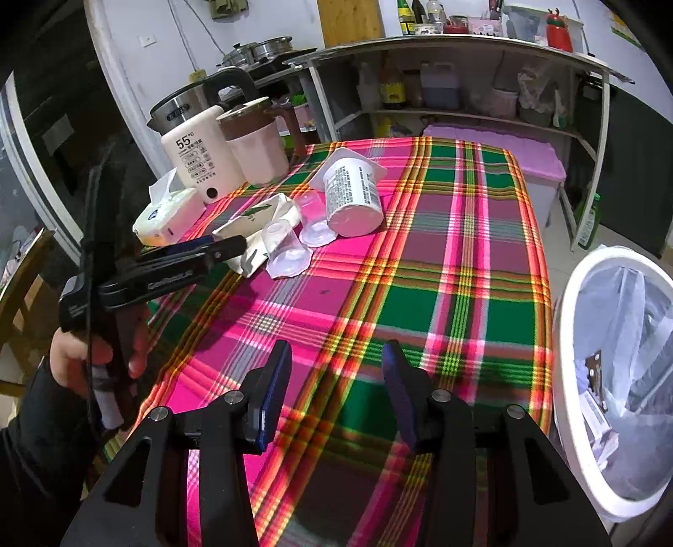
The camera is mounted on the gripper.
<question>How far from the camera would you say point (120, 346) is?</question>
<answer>14.7 cm</answer>
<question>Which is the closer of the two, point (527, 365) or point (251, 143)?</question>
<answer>point (527, 365)</answer>
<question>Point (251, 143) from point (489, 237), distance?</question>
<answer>33.0 cm</answer>
